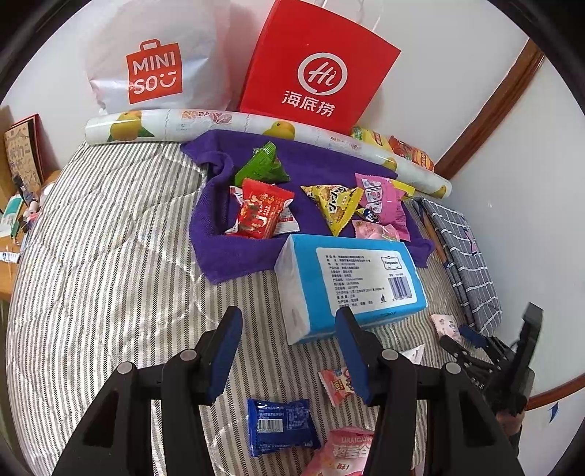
how far the spot at (110, 363) from the spot at (127, 214)
Answer in mm. A rough figure will do.

I'd say 163 millimeters.

how far the spot at (269, 97) from the spot at (381, 277)
Answer in mm. A rough figure will do.

I'd say 330 millimeters.

how far the spot at (121, 156) from the spot at (204, 417)
Answer in mm. A rough figure will do.

I'd say 347 millimeters.

does the camera sit more than 400 millimeters from the spot at (381, 277)
Yes or no?

No.

Of the spot at (269, 97) and the spot at (127, 214), which has the smaller depth?

Going with the spot at (127, 214).

Which of the spot at (110, 363) and the spot at (121, 156) is the camera farther from?

the spot at (121, 156)

From the camera's point of view, which is nearer: the spot at (276, 161) or the spot at (204, 417)?

The spot at (204, 417) is the nearer one.

